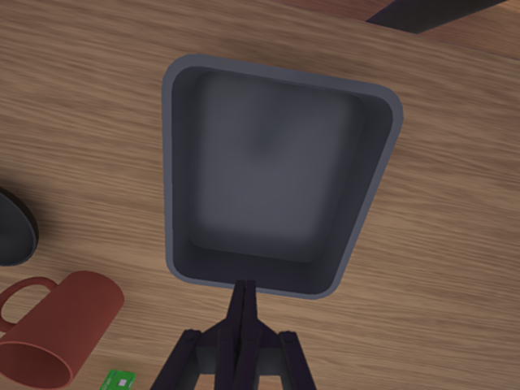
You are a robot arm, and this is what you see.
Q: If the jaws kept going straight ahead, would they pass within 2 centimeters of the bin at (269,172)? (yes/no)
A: No.
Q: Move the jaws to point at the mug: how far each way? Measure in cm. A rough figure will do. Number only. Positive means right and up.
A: -22, -14
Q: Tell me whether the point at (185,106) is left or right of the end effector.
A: left
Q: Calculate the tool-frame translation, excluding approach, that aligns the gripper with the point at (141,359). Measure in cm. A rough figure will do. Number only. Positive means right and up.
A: -21, -33
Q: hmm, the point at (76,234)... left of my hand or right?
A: left
